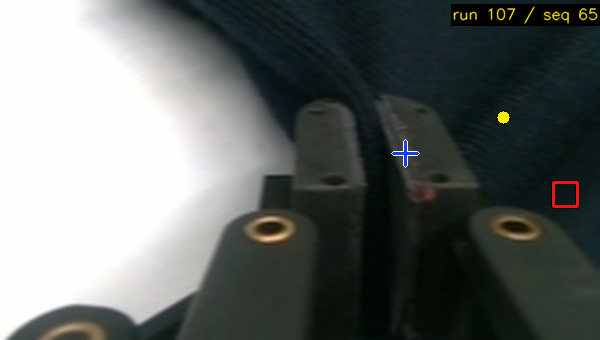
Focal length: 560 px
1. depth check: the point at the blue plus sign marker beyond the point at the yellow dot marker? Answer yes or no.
No
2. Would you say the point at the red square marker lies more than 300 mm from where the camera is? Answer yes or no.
No
